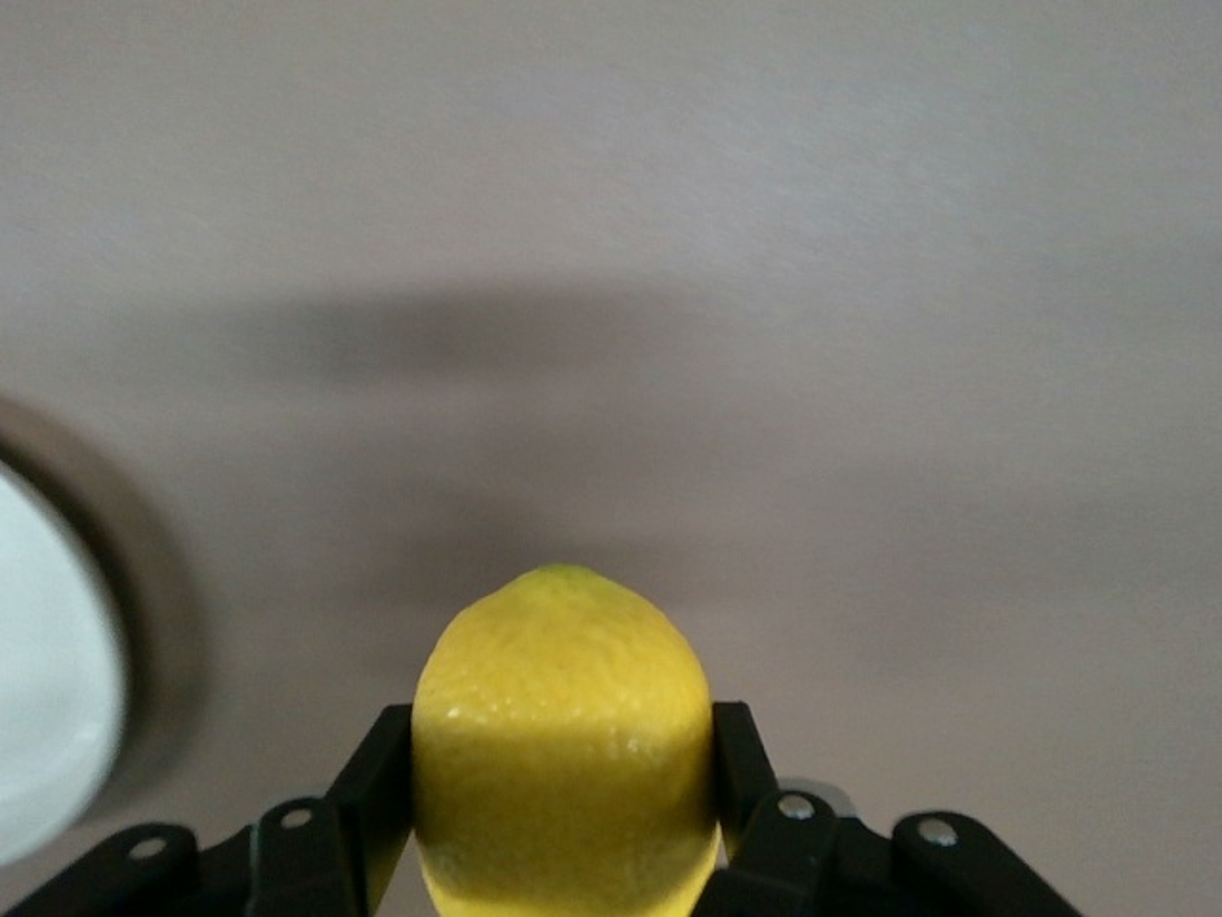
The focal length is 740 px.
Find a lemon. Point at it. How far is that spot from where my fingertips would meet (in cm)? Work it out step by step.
Where the fingertips would meet: at (566, 730), depth ≈ 16.4 cm
Lemon: at (562, 711), depth ≈ 12.4 cm
Forward = object depth − fingertip depth = 12.4 − 16.4 = -4.0 cm
Right of the fingertips ≈ 0.2 cm
Down from the fingertips ≈ -1.8 cm
Total distance = √(forward² + right² + down²) = √((-4.0)² + 0.2² + (-1.8)²) = 4.4 cm
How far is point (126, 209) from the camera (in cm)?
25.0
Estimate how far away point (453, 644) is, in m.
0.141
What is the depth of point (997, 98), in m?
0.235
